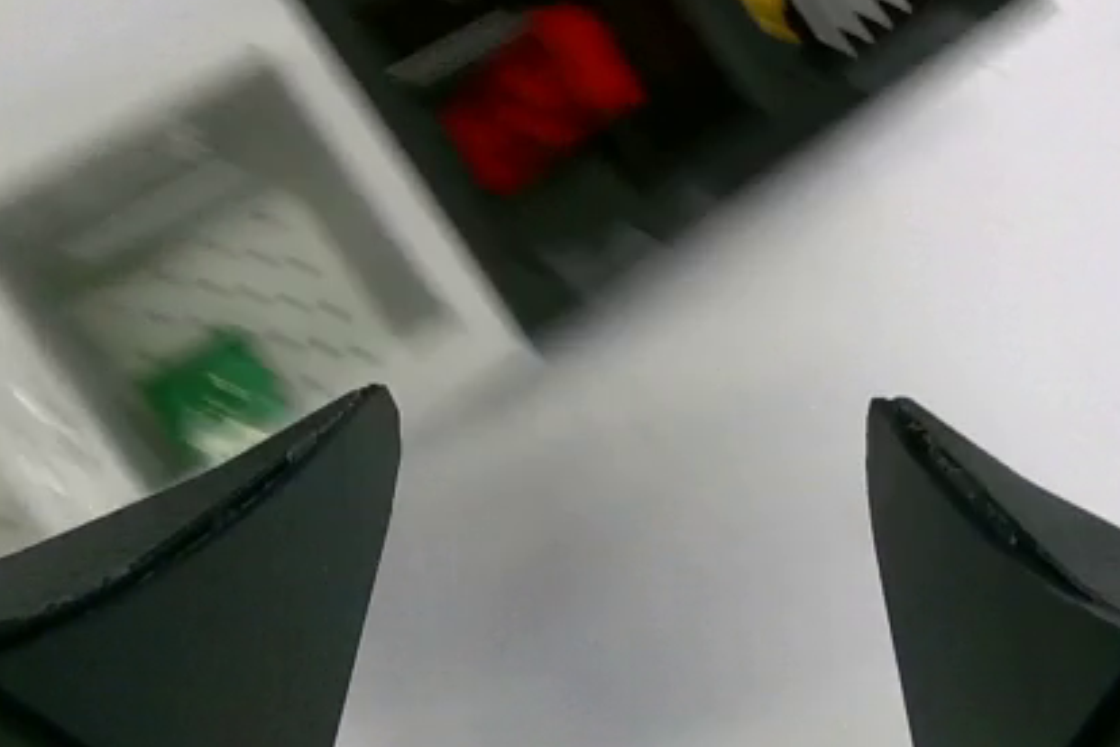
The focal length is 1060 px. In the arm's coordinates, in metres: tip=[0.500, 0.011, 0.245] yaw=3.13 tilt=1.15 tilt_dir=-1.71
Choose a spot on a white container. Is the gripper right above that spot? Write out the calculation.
White container: at (320, 242)
Spot straight below the gripper: (460, 498)
Offset right in the picture ≈ -0.053 m
Offset up in the picture ≈ 0.078 m
Picture right, in the arm's axes = (cos(yaw), sin(yaw)) = (cos(3.13), sin(3.13)) = (-1.000, 0.012)
Picture up, in the arm's axes = (-sin(yaw), cos(yaw)) = (-0.012, -1.000)
Move = offset right × picture right + offset up × picture up = -0.053 × (-1.000, 0.012) + 0.078 × (-0.012, -1.000) = (0.052, -0.079) m
Goal = tip + move = (0.500, 0.011) + (0.052, -0.079) = (0.552, -0.068) m
Length of the move = √(0.052² + (-0.079)²) = 0.095 m
Lined up (within 0.02 m)? 0.095 ≥ 0.02, so no
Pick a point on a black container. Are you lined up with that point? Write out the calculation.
Black container: at (620, 212)
Spot straight below the gripper: (460, 498)
Offset right in the picture ≈ 0.022 m
Offset up in the picture ≈ 0.064 m
Picture right, in the arm's axes = (cos(yaw), sin(yaw)) = (cos(3.13), sin(3.13)) = (-1.000, 0.012)
Picture up, in the arm's axes = (-sin(yaw), cos(yaw)) = (-0.012, -1.000)
Move = offset right × picture right + offset up × picture up = 0.022 × (-1.000, 0.012) + 0.064 × (-0.012, -1.000) = (-0.023, -0.064) m
Goal = tip + move = (0.500, 0.011) + (-0.023, -0.064) = (0.477, -0.053) m
Length of the move = √((-0.023)² + (-0.064)²) = 0.068 m
Lined up (within 0.02 m)? 0.068 ≥ 0.02, so no
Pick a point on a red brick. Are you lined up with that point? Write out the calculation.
Red brick: at (534, 93)
Spot straight below the gripper: (460, 498)
Offset right in the picture ≈ 0.007 m
Offset up in the picture ≈ 0.117 m
Picture right, in the arm's axes = (cos(yaw), sin(yaw)) = (cos(3.13), sin(3.13)) = (-1.000, 0.012)
Picture up, in the arm's axes = (-sin(yaw), cos(yaw)) = (-0.012, -1.000)
Move = offset right × picture right + offset up × picture up = 0.007 × (-1.000, 0.012) + 0.117 × (-0.012, -1.000) = (-0.008, -0.117) m
Goal = tip + move = (0.500, 0.011) + (-0.008, -0.117) = (0.492, -0.106) m
Length of the move = √((-0.008)² + (-0.117)²) = 0.117 m
Lined up (within 0.02 m)? 0.117 ≥ 0.02, so no
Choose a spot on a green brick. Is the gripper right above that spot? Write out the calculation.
Green brick: at (215, 388)
Spot straight below the gripper: (460, 498)
Offset right in the picture ≈ -0.078 m
Offset up in the picture ≈ 0.028 m
Picture right, in the arm's axes = (cos(yaw), sin(yaw)) = (cos(3.13), sin(3.13)) = (-1.000, 0.012)
Picture up, in the arm's axes = (-sin(yaw), cos(yaw)) = (-0.012, -1.000)
Move = offset right × picture right + offset up × picture up = -0.078 × (-1.000, 0.012) + 0.028 × (-0.012, -1.000) = (0.078, -0.029) m
Goal = tip + move = (0.500, 0.011) + (0.078, -0.029) = (0.578, -0.018) m
Length of the move = √(0.078² + (-0.029)²) = 0.083 m
Lined up (within 0.02 m)? 0.083 ≥ 0.02, so no
